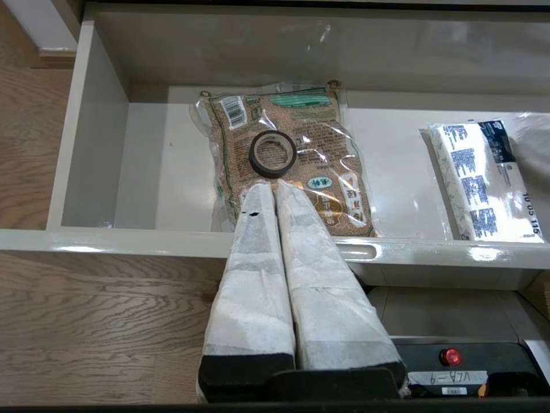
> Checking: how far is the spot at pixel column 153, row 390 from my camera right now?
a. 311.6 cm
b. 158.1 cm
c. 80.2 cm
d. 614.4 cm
c.
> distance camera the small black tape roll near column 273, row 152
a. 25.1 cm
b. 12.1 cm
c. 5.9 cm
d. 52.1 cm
d.
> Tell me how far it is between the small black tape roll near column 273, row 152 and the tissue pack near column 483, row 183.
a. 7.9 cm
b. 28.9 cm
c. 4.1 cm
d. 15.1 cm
b.
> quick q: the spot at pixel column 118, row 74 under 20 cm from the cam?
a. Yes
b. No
b.
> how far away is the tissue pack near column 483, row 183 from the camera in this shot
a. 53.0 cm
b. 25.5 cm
a.
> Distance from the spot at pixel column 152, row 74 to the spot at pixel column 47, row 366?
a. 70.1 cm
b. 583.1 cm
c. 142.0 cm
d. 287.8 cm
a.
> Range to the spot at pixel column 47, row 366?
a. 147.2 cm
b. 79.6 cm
b.
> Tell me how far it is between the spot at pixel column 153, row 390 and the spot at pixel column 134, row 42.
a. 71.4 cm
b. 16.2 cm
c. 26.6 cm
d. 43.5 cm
a.
